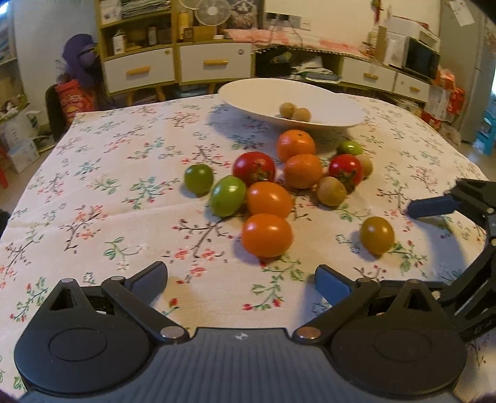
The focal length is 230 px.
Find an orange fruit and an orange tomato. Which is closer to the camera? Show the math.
Orange fruit: pixel (295, 142), depth ≈ 22.2 cm
Orange tomato: pixel (266, 234), depth ≈ 15.0 cm
Comparison: 15.0 < 22.2
Closer: orange tomato
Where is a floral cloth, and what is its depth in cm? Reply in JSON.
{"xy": [107, 206], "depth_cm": 19.5}
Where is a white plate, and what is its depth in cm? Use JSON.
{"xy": [259, 97], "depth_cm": 34.5}
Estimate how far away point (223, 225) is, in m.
0.184
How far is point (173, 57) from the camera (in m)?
0.914
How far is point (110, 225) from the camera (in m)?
0.179
